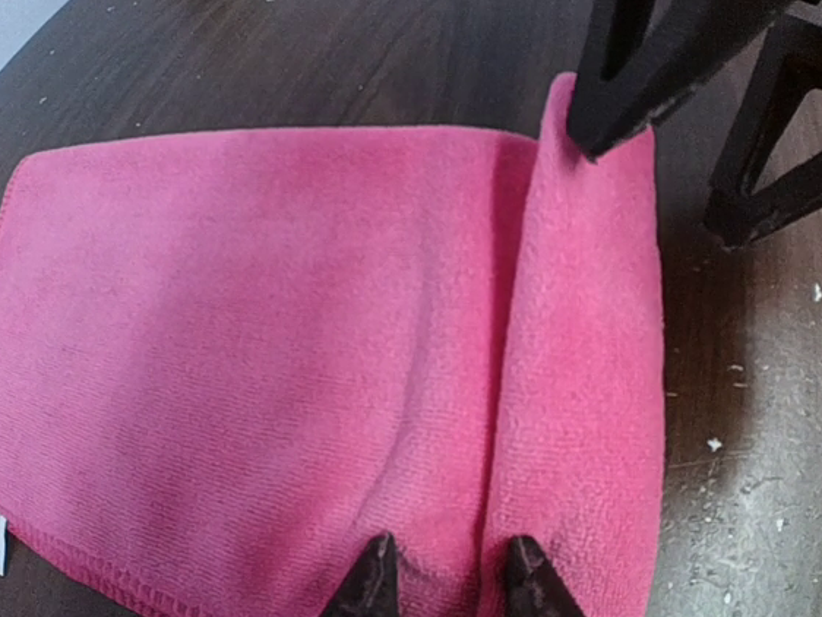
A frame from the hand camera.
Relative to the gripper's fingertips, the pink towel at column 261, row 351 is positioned 51 millimeters to the left, 25 millimeters up and 44 millimeters forward.
